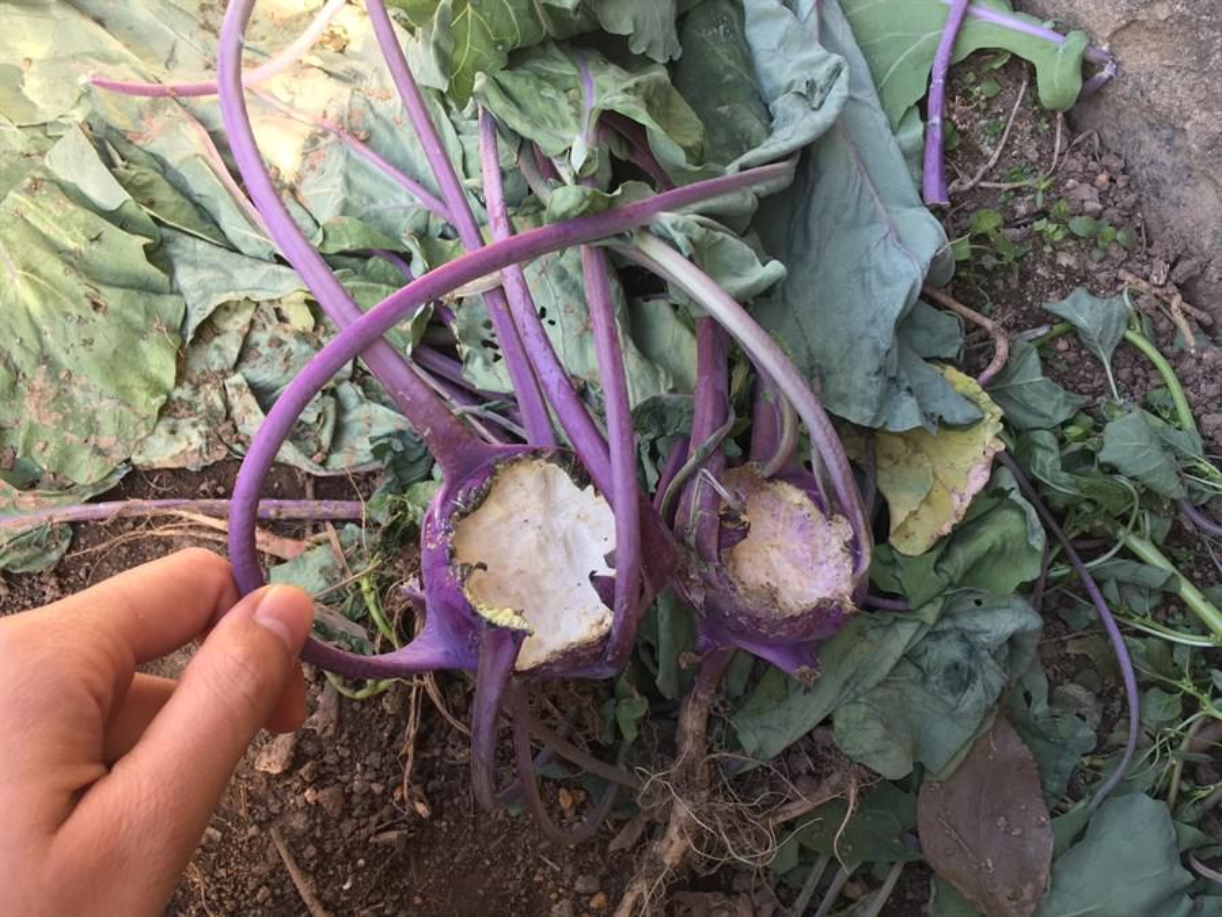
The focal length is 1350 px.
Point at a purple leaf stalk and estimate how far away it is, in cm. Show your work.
Pixel: (1103, 618)
Edge pixels: (1005, 453), (1130, 765)
Size in pixels = sqrt((1130 - 1005)**2 + (765 - 453)**2) = 336 px
True size ~ 11.1 cm
Depth = focal length * true size / size in pixels = 1350 * 11.1 / 336 = 44.6 cm
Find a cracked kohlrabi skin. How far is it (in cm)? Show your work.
Pixel: (775, 571)
Edge pixels: (754, 465), (784, 669)
Size in pixels = sqrt((784 - 754)**2 + (669 - 465)**2) = 206 px
True size ~ 6.2 cm
Depth = focal length * true size / size in pixels = 1350 * 6.2 / 206 = 40.6 cm
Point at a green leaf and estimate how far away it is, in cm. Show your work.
Pixel: (573, 116)
Edge pixels: (475, 83), (701, 129)
Size in pixels = sqrt((701 - 475)**2 + (129 - 83)**2) = 231 px
True size ~ 6.9 cm
Depth = focal length * true size / size in pixels = 1350 * 6.9 / 231 = 40.3 cm
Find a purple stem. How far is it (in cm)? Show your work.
Pixel: (425, 295)
Edge pixels: (234, 487), (784, 165)
Size in pixels = sqrt((784 - 234)**2 + (487 - 165)**2) = 637 px
True size ~ 17.0 cm
Depth = focal length * true size / size in pixels = 1350 * 17.0 / 637 = 36.0 cm
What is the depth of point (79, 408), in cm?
46.8
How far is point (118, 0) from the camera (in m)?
0.486
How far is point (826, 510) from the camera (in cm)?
41.1
